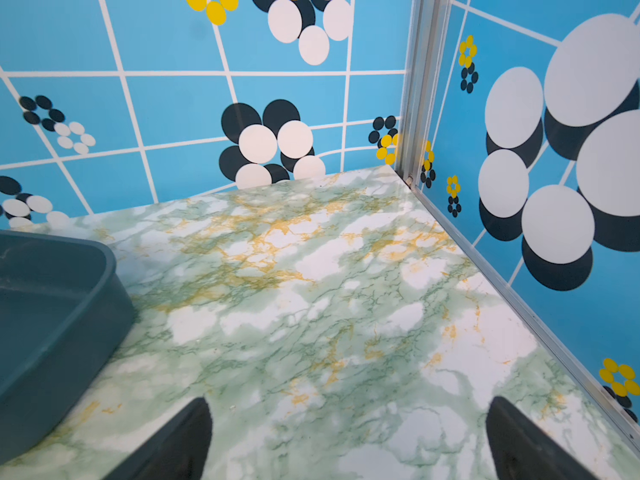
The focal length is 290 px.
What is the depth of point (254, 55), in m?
0.37
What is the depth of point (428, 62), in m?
0.42
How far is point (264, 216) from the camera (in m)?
0.40
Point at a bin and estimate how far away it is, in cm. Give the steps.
Location: (92, 319)
Edge pixels: (25, 233), (25, 451)
Span in pixels = 451 - 233 = 218 px
Actual span: about 17.3 cm
Depth = focal length * actual span / span in pixels = 290 * 17.3 / 218 = 23.0 cm
